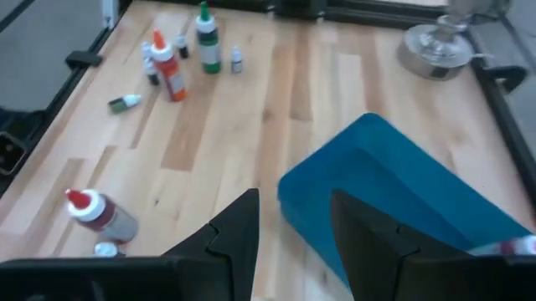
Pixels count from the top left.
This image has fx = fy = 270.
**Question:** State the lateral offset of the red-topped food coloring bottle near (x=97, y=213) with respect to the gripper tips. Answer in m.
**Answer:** Left by 0.175 m

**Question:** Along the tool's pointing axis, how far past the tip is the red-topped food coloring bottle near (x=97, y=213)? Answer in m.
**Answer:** 0.126 m

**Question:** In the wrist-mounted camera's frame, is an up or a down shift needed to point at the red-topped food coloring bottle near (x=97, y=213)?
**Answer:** Down

